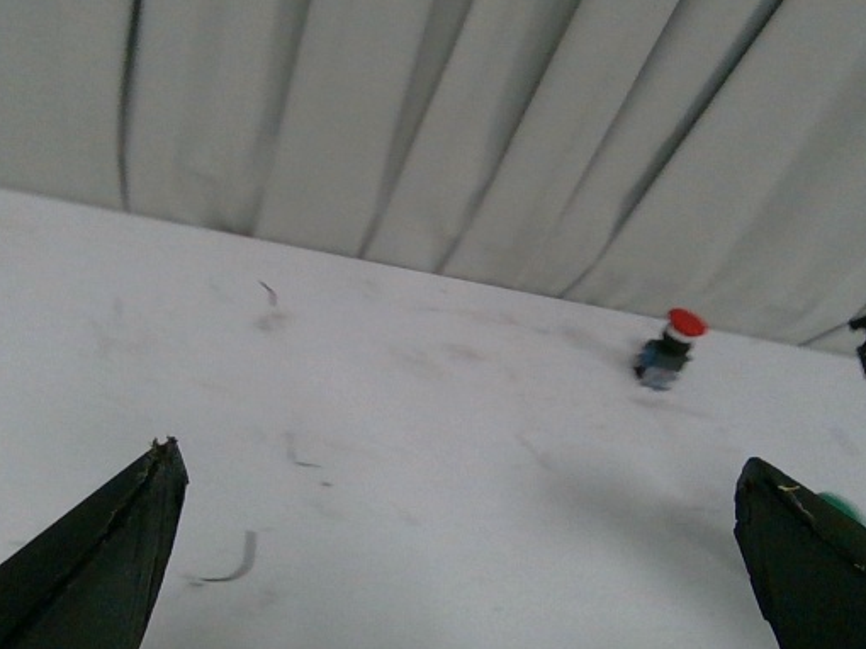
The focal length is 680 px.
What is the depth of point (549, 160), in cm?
59.7
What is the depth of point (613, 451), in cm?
56.3
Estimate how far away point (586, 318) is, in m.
0.730
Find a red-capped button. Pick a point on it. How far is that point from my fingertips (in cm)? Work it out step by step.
Where the fingertips would meet: pixel (448, 451), depth ~ 10.2 cm
Red-capped button: pixel (688, 325), depth ~ 62.2 cm
Ahead = object depth - fingertip depth = 62.2 - 10.2 = 52.0 cm
Right of the fingertips ~ 26.7 cm
Down from the fingertips ~ -0.6 cm
Straight-line distance = sqrt(ahead**2 + right**2 + down**2) = sqrt(52.0**2 + 26.7**2 + (-0.6)**2) = 58.5 cm
